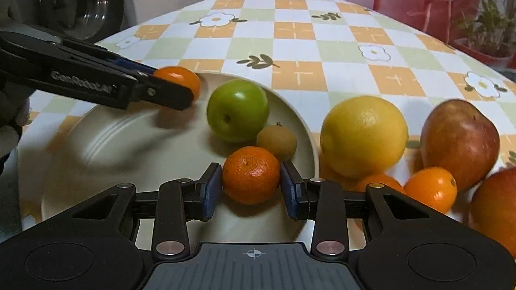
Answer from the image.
As a shutter curtain closes across the frame starting from the left, which is hidden last, the lemon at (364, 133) or the green fruit at (238, 108)? The lemon.
Is it true or false that the green fruit at (238, 108) lies on the side of the lemon opposite the right? True.
